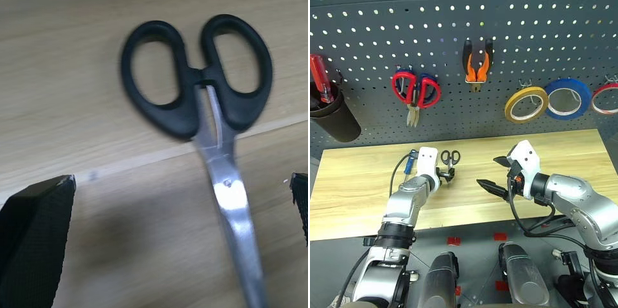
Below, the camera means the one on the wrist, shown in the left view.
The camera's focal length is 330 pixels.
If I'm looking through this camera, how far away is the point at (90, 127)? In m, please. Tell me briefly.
Roughly 0.136 m.
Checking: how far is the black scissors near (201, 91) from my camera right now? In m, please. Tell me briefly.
About 0.146 m.
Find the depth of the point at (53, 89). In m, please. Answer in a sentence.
Its depth is about 0.139 m.
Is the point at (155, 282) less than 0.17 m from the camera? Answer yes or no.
Yes.
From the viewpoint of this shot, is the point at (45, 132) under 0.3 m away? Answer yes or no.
Yes.
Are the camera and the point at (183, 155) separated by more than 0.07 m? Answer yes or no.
Yes.
